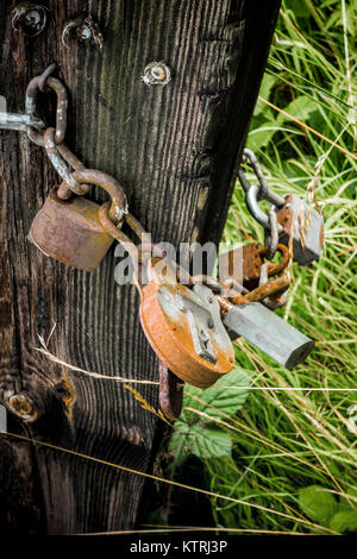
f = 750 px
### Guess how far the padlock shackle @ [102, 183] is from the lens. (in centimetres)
That's 44.8 centimetres.

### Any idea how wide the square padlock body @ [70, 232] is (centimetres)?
Something like 4.8 centimetres.

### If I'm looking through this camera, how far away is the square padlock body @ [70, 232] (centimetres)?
46.1 centimetres or so.

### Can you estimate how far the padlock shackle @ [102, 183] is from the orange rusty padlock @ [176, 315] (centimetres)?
Close to 9.0 centimetres.

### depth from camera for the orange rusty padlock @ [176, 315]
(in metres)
Depth: 0.443 metres.

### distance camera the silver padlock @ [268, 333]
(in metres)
Around 0.481 metres.

